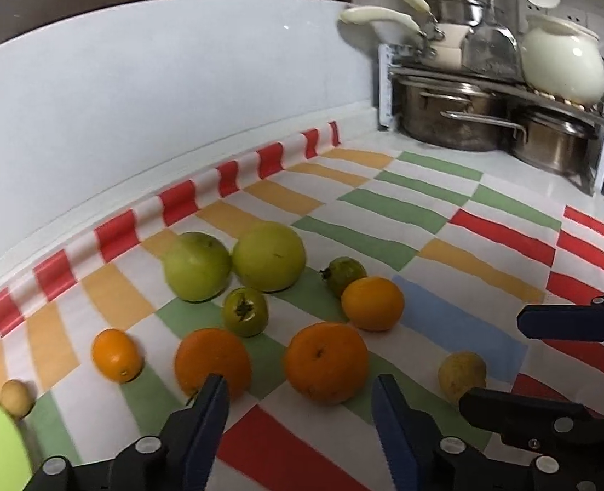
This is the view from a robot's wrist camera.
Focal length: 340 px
**Question:** In the actual world, point (122,364) is how far from point (441,267), in m? A rough figure will do. Tell me briefly.
**Answer:** Just about 0.24 m.

**Question:** Estimate the distance from the camera to point (66,126). (in m) A rough figure will do. Tell me briefly.
**Answer:** The depth is 0.24 m.

**Question:** how about point (152,75), is it farther than 0.17 m from the camera
(yes/no)
**Answer:** yes

**Question:** Find the depth of point (340,411). (in m) A rough figure will do. Tell me briefly.
**Answer:** About 0.16 m.

**Question:** Looking from the camera, how much further away is point (122,364) than point (315,455), in m? A rough figure will do. Tell me briefly.
**Answer:** Looks like 0.03 m.

